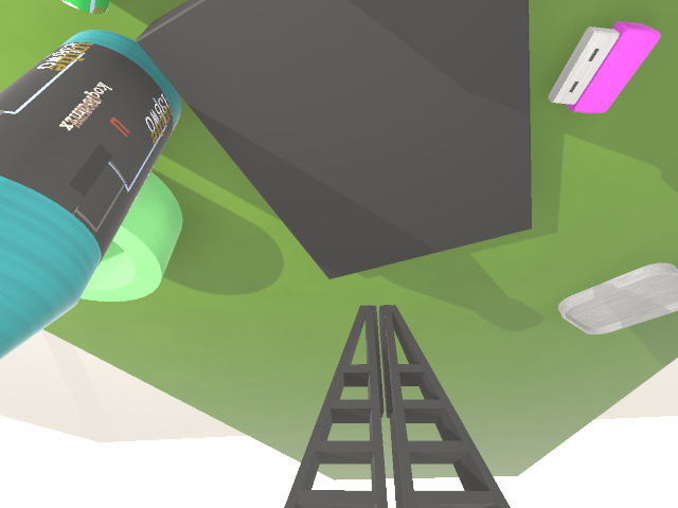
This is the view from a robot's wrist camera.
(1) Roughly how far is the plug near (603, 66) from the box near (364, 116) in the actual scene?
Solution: 4.4 inches.
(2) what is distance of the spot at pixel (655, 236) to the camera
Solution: 10.5 inches.
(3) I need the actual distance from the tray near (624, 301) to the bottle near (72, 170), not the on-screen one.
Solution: 17.0 inches.
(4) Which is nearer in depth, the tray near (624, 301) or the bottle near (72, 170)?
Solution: The bottle.
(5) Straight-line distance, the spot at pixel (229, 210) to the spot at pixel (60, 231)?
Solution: 5.6 inches.
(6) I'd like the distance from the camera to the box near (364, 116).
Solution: 6.6 inches.
